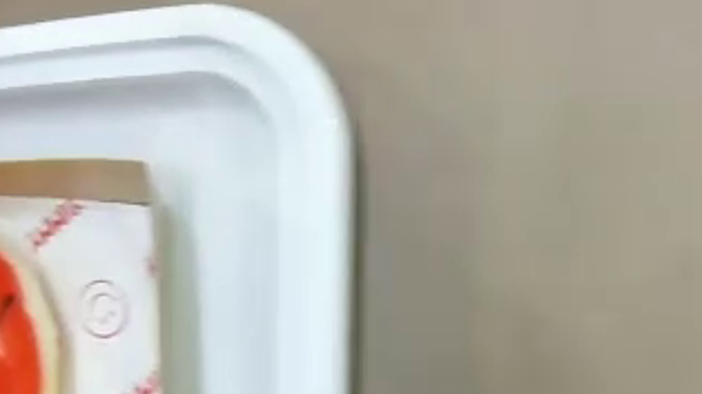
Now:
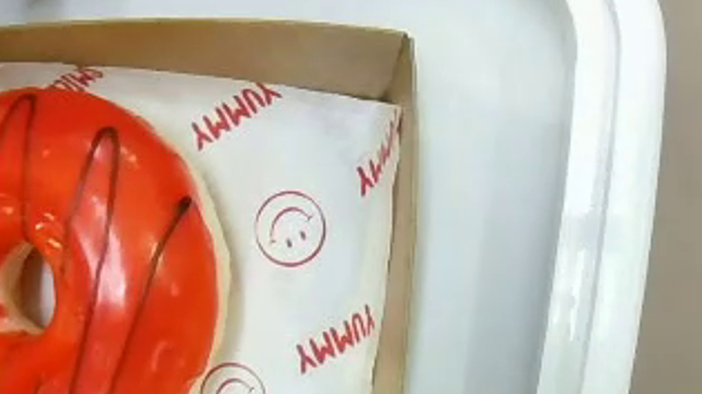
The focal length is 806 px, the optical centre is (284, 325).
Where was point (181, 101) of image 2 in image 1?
[17, 217]
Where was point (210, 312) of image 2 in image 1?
[37, 377]
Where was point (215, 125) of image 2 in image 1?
[43, 233]
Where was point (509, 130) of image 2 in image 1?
[250, 219]
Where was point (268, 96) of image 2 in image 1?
[77, 209]
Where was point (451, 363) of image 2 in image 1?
out of view
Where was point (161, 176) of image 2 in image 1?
out of view
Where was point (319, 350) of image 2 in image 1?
out of view
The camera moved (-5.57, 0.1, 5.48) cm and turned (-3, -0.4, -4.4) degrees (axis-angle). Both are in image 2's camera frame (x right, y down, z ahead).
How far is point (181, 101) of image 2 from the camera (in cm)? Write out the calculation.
In image 1: (17, 217)
Lens distortion: too large to triangulate
Depth by eye ≈ 19.5 cm
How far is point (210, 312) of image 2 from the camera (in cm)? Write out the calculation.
In image 1: (37, 377)
Lens distortion: too large to triangulate
Depth by eye ≈ 17.6 cm
